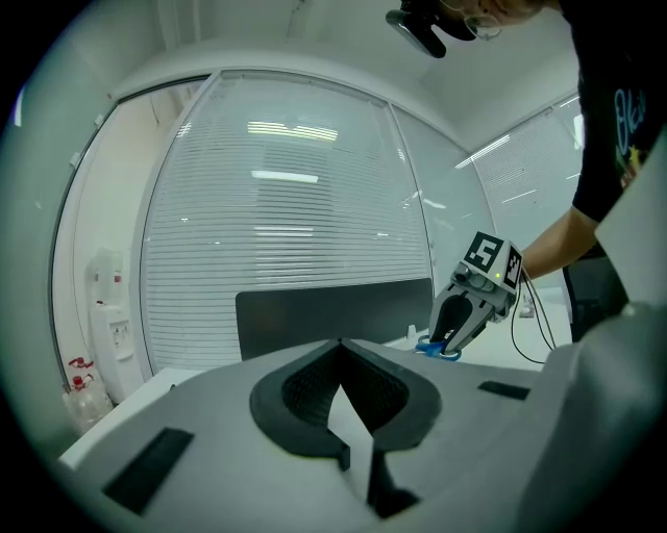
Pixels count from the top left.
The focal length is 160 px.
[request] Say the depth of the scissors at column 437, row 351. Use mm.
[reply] Estimated at 193 mm.
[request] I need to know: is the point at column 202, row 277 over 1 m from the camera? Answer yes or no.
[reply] no
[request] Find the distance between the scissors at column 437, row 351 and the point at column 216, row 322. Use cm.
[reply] Approximately 56.5 cm.
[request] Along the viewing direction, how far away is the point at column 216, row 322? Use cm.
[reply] 40.0 cm.
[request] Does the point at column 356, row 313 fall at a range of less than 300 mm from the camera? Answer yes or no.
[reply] no
